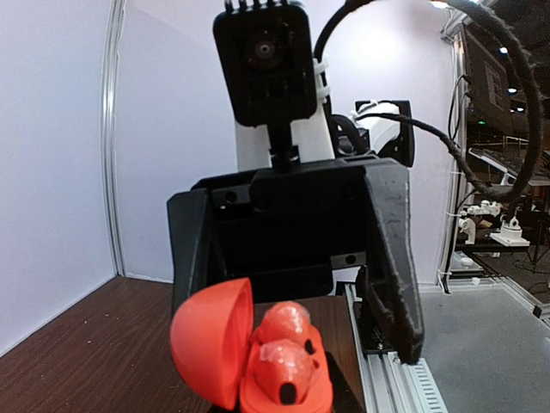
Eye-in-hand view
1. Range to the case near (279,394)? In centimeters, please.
5.4
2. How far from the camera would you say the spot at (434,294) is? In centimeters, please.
70.3
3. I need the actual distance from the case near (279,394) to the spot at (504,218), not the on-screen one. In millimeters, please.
1442
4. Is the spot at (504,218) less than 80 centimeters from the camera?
nope
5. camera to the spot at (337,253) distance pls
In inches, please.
5.7
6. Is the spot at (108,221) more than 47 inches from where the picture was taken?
nope
